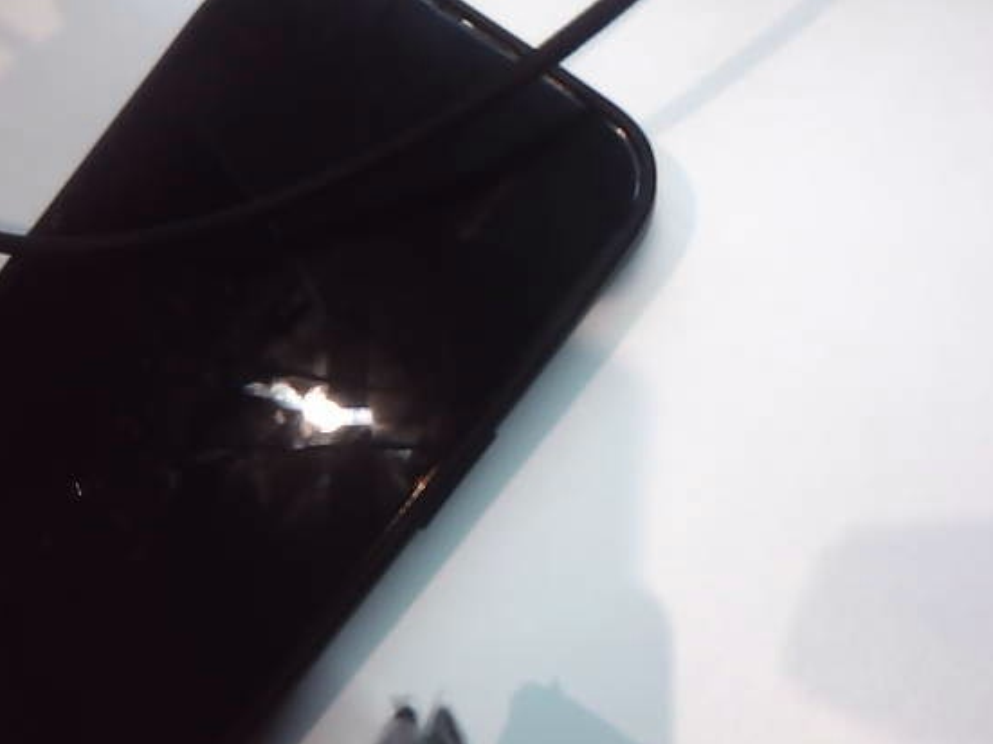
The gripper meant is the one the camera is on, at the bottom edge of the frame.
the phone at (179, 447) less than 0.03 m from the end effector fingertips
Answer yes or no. no
